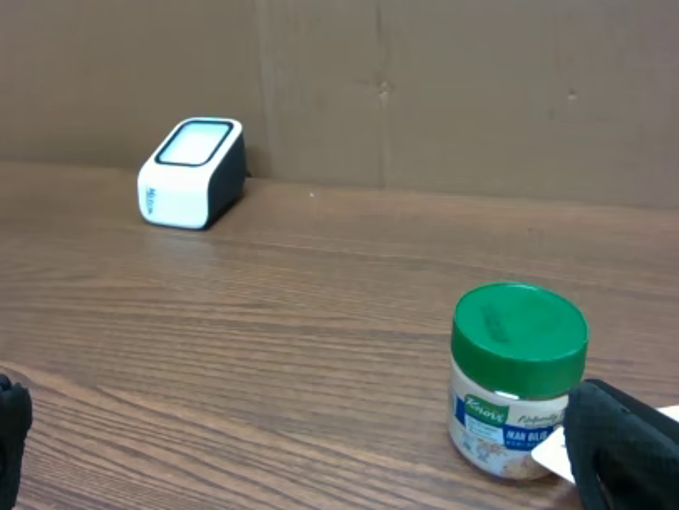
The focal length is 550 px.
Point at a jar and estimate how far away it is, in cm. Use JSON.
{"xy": [518, 344], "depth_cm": 26.0}
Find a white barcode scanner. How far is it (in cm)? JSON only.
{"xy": [190, 180], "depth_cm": 56.8}
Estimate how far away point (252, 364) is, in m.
0.384
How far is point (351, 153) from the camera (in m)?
0.654
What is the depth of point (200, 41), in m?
0.666
